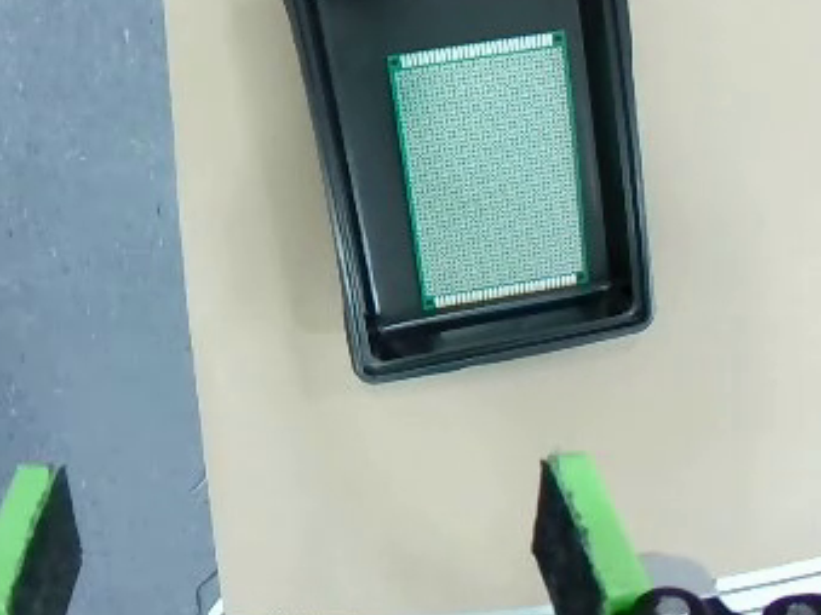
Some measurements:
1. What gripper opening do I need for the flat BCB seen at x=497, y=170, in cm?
~8.0 centimetres.
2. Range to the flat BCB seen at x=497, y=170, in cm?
~38.6 centimetres.
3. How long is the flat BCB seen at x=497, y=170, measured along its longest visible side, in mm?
~119 millimetres.
